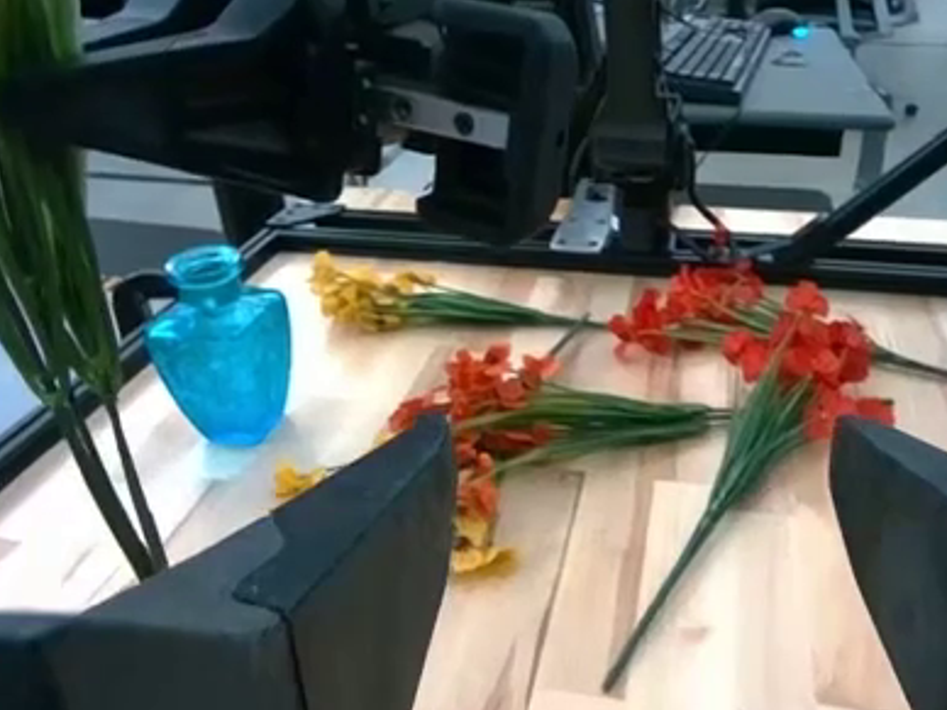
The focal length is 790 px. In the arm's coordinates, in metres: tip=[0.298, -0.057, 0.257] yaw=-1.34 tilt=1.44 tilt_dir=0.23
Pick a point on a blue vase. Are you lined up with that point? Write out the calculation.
Blue vase: at (220, 352)
Spot straight below the gripper: below the image
Gap right in the image ≈ -0.228 m
Gap up in the image ≈ 0.333 m
Image right, in the arm's axes = (cos(yaw), sin(yaw)) = (cos(-1.34), sin(-1.34)) = (0.229, -0.973)
Image up, in the arm's axes = (-sin(yaw), cos(yaw)) = (0.973, 0.229)
Move = gap right × image right + gap up × image up = -0.228 × (0.229, -0.973) + 0.333 × (0.973, 0.229) = (0.272, 0.298) m
Target = tip + move = (0.298, -0.057) + (0.272, 0.298) = (0.570, 0.241) m
Length of the move = √(0.272² + 0.298²) = 0.403 m
Lined up (within 0.02 m)? 0.403 ≥ 0.02, so no
